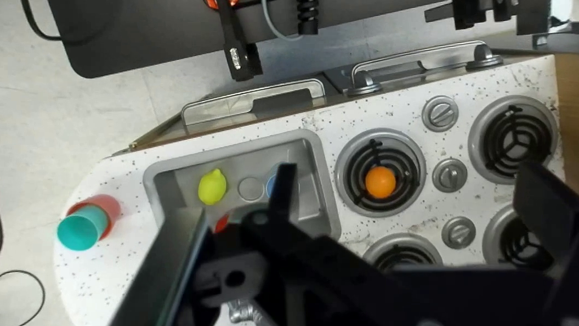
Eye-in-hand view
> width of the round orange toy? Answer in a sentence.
The round orange toy is roughly 4.4 centimeters across.
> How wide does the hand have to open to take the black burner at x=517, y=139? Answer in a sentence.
The estimated width of the black burner at x=517, y=139 is 10.2 centimeters.
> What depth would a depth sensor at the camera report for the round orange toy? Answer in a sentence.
The distance from the camera to the round orange toy comes out to 56.8 centimeters.
